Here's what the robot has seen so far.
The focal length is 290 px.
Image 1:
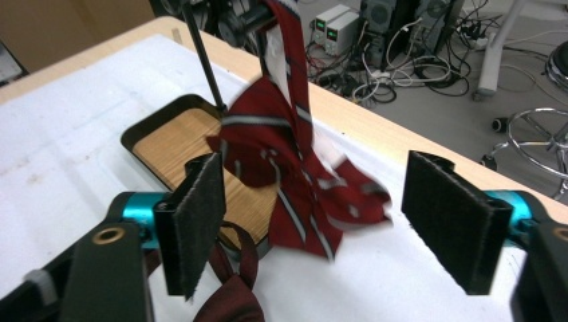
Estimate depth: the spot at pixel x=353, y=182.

roughly 0.189 m

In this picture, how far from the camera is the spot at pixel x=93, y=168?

roughly 0.318 m

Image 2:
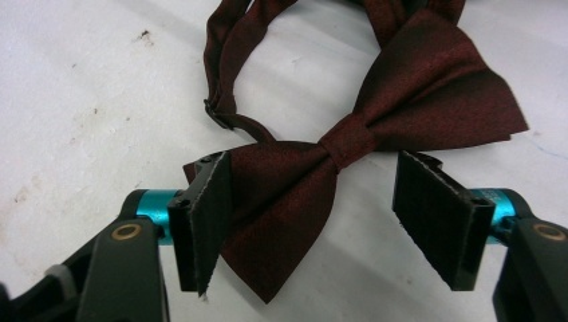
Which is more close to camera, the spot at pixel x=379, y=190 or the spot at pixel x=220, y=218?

the spot at pixel x=220, y=218

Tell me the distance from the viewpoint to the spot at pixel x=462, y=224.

roughly 0.064 m

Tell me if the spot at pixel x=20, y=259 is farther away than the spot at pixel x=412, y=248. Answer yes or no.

yes

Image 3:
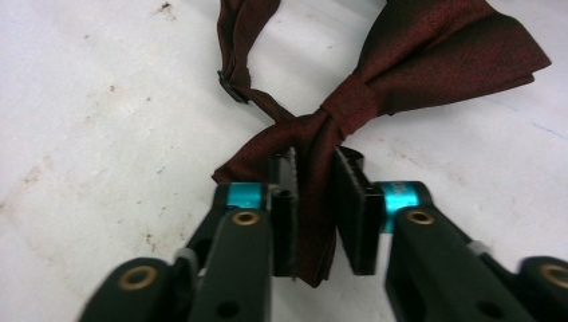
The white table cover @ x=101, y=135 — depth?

roughly 0.132 m

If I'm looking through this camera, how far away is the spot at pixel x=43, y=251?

roughly 0.120 m

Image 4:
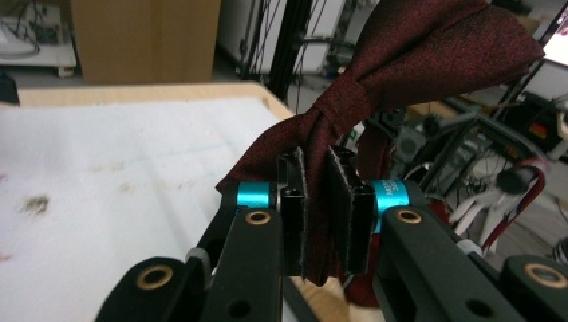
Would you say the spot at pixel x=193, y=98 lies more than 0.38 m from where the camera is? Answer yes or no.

yes

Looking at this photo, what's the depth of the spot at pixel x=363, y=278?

roughly 0.245 m

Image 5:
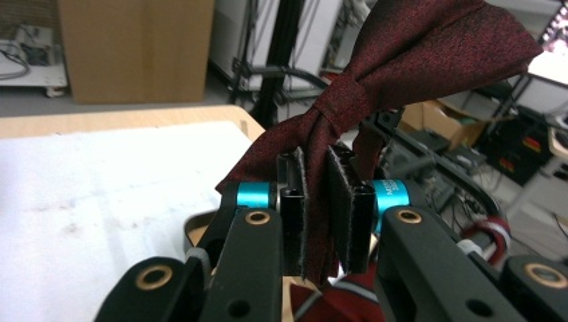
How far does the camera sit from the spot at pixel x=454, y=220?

roughly 1.582 m

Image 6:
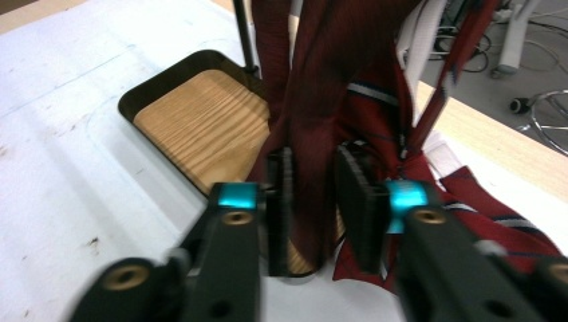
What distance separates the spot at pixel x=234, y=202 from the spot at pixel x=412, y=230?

roughly 0.044 m

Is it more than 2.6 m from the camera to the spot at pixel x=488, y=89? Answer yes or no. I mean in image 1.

no

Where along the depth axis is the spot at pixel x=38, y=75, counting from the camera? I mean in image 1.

roughly 0.474 m

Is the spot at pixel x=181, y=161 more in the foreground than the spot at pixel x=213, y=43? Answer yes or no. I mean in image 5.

yes

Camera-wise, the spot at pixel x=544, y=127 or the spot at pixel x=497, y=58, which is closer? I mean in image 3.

the spot at pixel x=497, y=58

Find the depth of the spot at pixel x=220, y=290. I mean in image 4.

roughly 0.049 m

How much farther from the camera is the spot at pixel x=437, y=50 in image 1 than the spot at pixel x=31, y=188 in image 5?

1.140 m

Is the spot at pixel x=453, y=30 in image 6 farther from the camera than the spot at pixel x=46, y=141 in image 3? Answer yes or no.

yes

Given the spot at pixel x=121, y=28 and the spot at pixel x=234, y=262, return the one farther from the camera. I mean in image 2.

the spot at pixel x=121, y=28

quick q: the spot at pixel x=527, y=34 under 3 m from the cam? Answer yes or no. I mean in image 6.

yes

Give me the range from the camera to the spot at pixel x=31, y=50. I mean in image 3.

roughly 0.151 m

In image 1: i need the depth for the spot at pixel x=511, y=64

roughly 1.452 m

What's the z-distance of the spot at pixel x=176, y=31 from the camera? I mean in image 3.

roughly 0.143 m

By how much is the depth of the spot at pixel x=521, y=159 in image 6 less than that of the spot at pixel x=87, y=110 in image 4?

0.156 m

